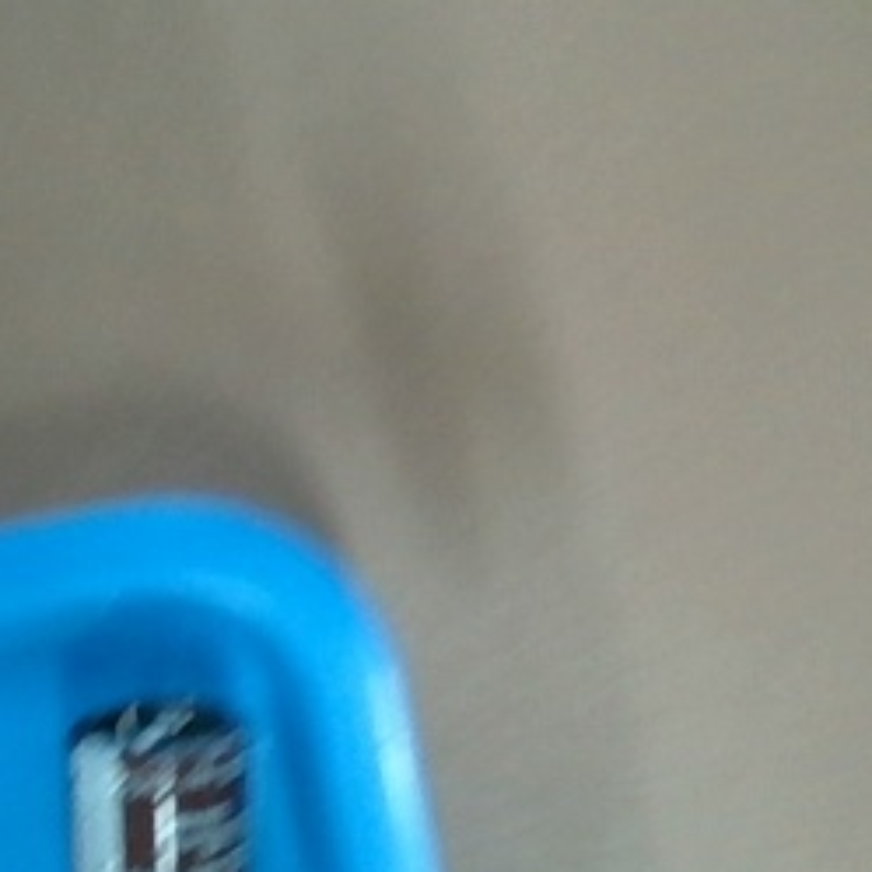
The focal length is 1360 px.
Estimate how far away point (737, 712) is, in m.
0.248
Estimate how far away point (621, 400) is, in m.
0.237
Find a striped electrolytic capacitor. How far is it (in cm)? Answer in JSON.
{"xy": [169, 859], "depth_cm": 20.8}
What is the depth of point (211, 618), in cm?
21.5
